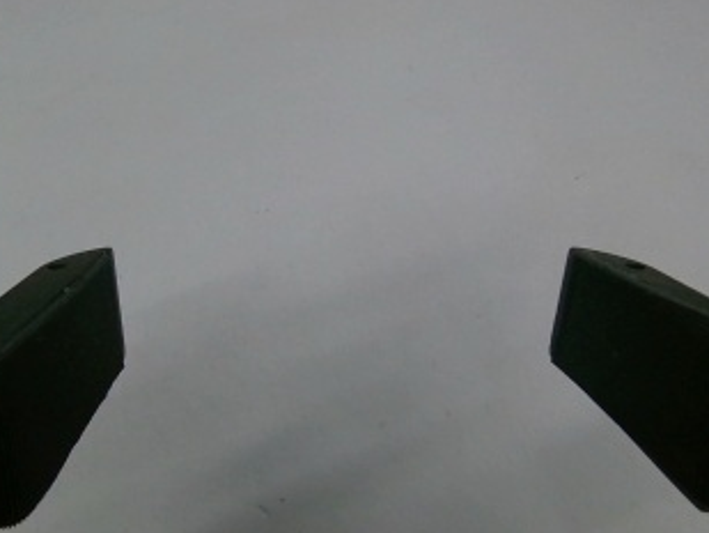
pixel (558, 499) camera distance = 124 millimetres
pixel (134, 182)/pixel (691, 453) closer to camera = pixel (691, 453)
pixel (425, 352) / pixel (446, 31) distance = 148 millimetres
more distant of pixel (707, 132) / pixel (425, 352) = pixel (707, 132)
